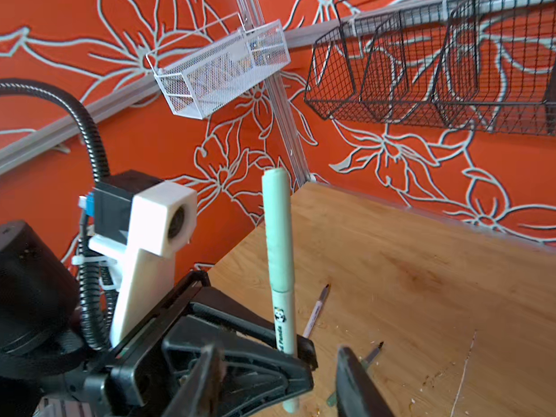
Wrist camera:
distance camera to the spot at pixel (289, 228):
141 mm.
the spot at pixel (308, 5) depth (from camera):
606 mm.
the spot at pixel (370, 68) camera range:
584 mm.
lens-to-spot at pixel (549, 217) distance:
516 mm.
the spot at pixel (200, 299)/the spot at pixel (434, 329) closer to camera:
The spot at pixel (200, 299).
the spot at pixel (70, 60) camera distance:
532 mm.
